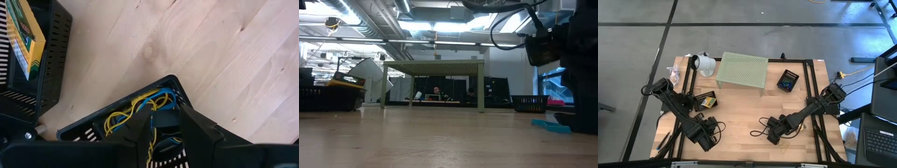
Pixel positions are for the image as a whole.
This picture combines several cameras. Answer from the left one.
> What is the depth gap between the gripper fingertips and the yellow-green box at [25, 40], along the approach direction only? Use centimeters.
6.9
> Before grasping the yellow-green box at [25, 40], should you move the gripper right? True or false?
false
